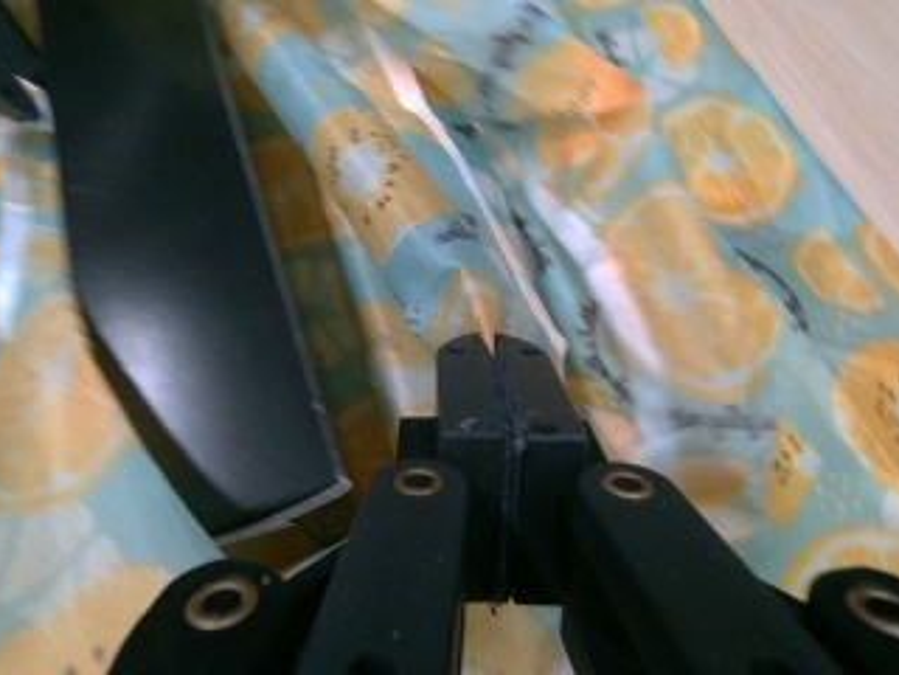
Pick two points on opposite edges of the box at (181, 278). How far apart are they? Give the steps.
Physical span ≈ 4.8 cm
Endpoints: (80, 310), (273, 250)
Apparent span = sqrt((273 - 80)^2 + (310 - 250)^2) = 202 px
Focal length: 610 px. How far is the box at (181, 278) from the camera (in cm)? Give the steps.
Depth = focal length * physical span / apparent span = 610 * 4.8 / 202 = 14.5 cm
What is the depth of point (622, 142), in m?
0.224
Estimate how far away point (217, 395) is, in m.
0.135
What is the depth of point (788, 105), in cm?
24.4
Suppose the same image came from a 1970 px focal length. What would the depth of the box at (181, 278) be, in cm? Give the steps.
Depth = focal length * physical span / apparent span = 1970 * 4.8 / 202 = 46.8 cm
